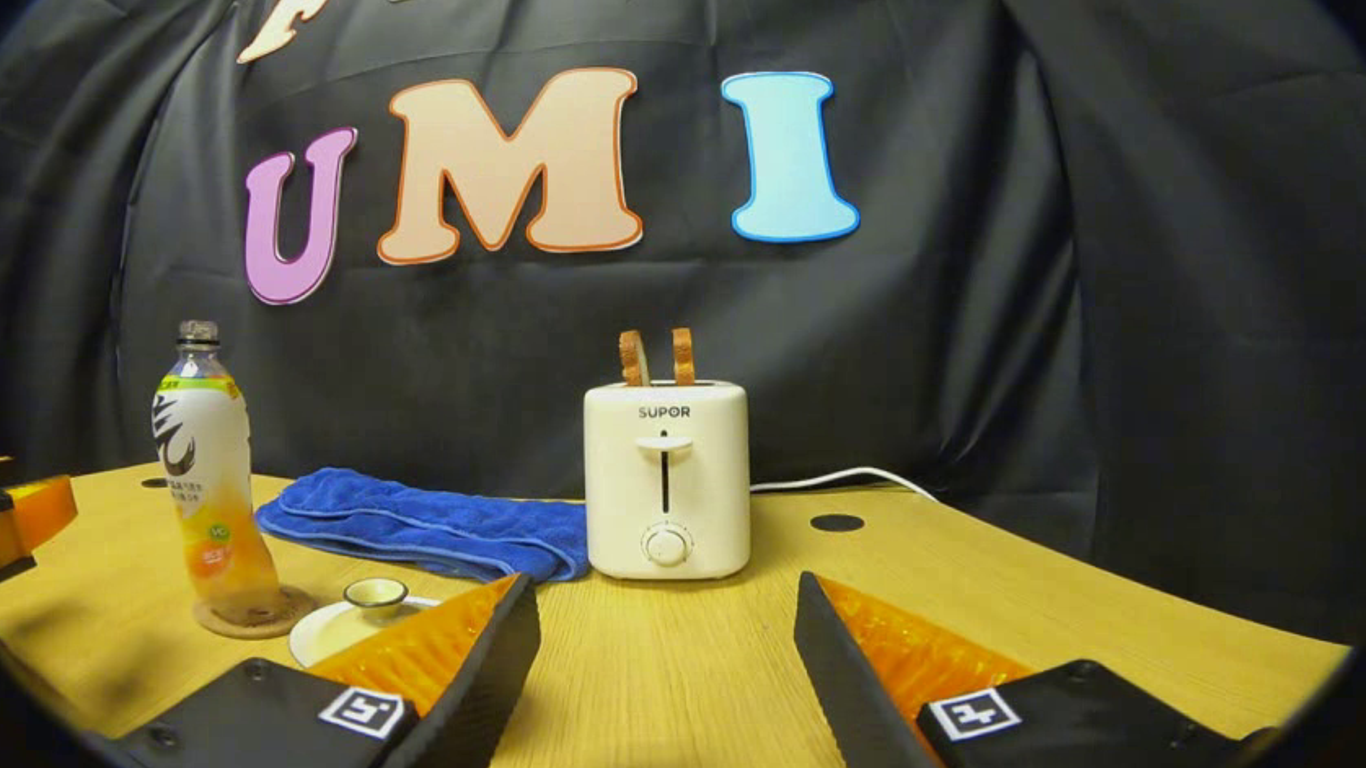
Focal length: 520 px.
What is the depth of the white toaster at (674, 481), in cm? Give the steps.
Actual size ≈ 13.0 cm
Edge pixels: (586, 481), (749, 481)
Size in the image = 749 - 586 = 163 px
Depth = focal length * actual size / size in the image = 520 * 13.0 / 163 = 41.5 cm
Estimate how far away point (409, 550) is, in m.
0.382
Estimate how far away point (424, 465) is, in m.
0.755
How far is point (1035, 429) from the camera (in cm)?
63.7
